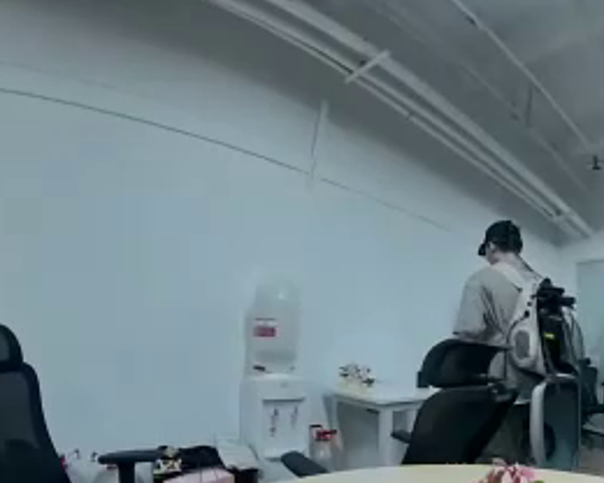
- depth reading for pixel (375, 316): 246 centimetres
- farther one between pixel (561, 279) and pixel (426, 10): Pixel (561, 279)
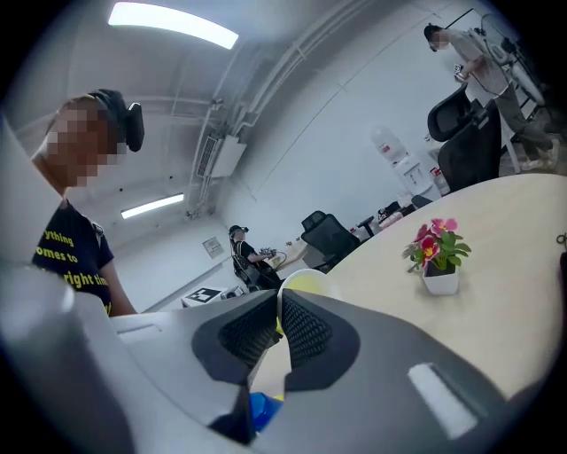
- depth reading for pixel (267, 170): 250 centimetres
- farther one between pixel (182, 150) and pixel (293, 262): Pixel (182, 150)
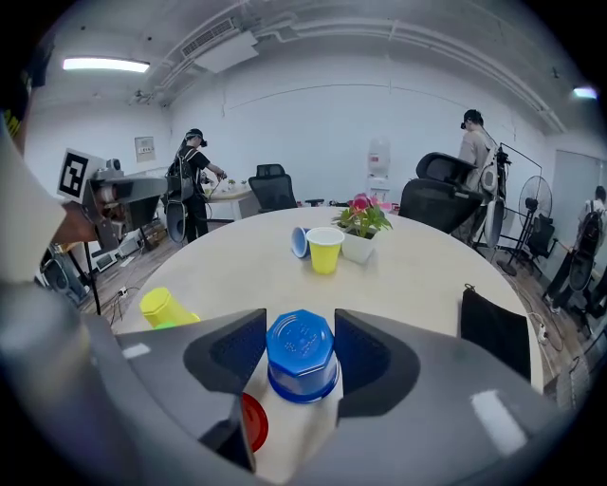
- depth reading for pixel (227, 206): 264 centimetres
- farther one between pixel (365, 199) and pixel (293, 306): Pixel (365, 199)
